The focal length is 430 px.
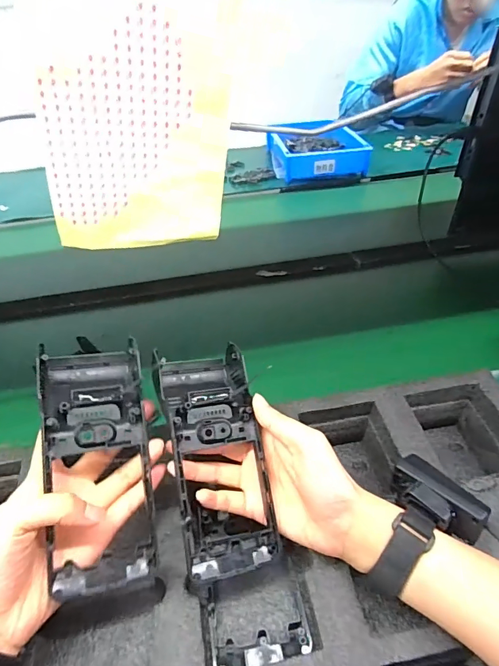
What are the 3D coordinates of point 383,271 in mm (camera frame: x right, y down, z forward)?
(243, -111, 776)

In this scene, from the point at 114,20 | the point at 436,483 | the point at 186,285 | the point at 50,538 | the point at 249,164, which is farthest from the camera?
the point at 249,164

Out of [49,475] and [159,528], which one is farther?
[159,528]

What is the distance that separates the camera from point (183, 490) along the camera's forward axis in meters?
0.314

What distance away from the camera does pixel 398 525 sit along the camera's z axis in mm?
301

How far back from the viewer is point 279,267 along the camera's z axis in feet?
2.542

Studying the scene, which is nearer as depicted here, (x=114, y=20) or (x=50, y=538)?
(x=114, y=20)

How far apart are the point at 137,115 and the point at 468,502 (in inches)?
13.97

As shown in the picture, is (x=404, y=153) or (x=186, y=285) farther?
(x=404, y=153)

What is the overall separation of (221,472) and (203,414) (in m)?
0.050

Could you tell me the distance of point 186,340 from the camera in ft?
2.447

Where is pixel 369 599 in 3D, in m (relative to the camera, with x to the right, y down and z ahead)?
(0.096, 0.212, 0.340)

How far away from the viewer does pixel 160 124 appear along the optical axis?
289mm

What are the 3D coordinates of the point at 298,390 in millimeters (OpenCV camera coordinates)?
(76, 89, 659)

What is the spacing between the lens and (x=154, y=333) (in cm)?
72.9

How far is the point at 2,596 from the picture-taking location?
258mm

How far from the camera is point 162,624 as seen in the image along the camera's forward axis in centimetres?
30.8

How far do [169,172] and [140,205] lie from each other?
3.3 cm

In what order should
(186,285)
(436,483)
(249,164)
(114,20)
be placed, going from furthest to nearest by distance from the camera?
(249,164) → (186,285) → (436,483) → (114,20)

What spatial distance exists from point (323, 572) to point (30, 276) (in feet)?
2.946

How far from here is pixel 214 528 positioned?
37.6 centimetres

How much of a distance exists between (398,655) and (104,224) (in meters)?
0.371

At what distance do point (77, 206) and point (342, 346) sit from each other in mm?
441
